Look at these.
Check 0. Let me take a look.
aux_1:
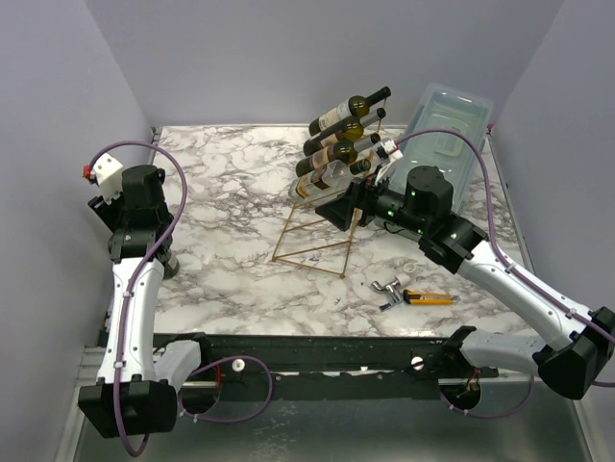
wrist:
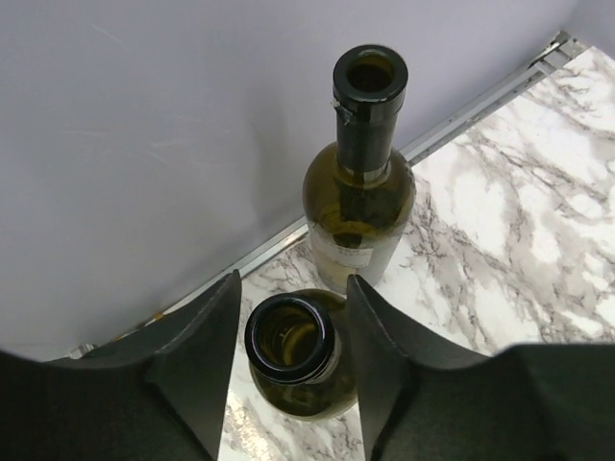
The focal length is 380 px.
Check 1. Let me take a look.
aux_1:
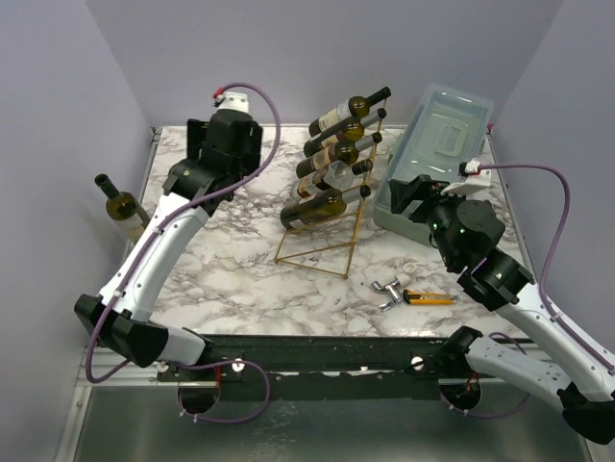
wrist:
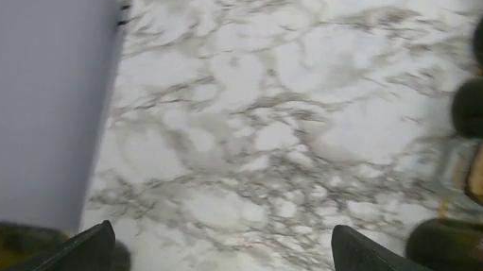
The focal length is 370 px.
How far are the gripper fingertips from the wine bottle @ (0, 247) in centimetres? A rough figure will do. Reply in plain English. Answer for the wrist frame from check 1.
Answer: The wine bottle @ (0, 247) is 27 centimetres away.
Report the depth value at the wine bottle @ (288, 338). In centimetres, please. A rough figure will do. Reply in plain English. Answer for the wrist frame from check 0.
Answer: Around 12 centimetres.
